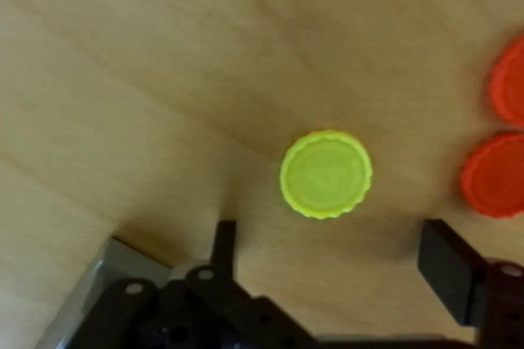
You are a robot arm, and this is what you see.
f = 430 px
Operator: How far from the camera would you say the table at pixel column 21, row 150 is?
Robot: ~15.2 cm
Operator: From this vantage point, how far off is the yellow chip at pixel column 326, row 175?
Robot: ~14.9 cm
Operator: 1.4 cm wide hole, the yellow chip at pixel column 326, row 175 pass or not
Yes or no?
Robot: No
